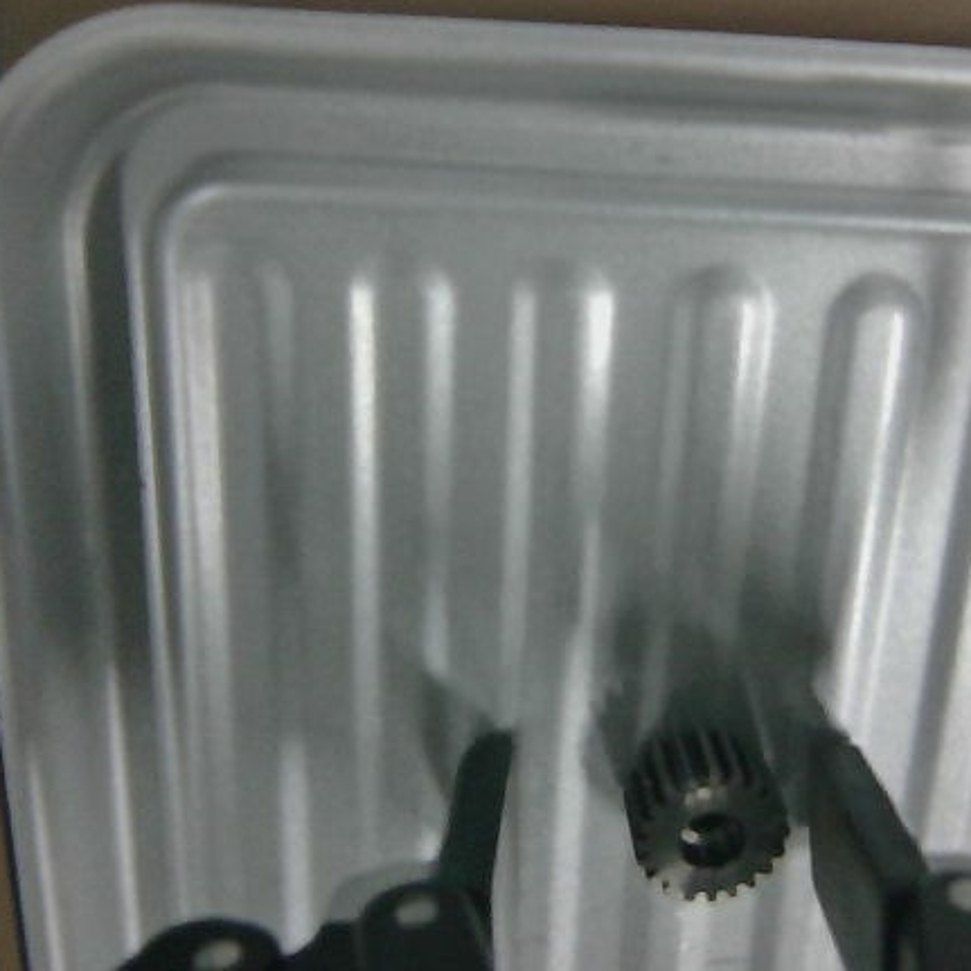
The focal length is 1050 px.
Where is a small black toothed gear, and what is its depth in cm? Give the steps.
Pixel: (701, 796)
Edges: (690, 729), (721, 893)
Size in pixels = √((721 − 690)² + (893 − 729)²) = 167 px
Physical size ≈ 2.3 cm
Distance from the camera = focal length × physical size ÷ size in pixels = 1050 × 2.3 ÷ 167 = 14.5 cm
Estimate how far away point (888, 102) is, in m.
0.132
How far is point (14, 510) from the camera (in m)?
0.140
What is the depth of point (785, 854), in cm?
16.5
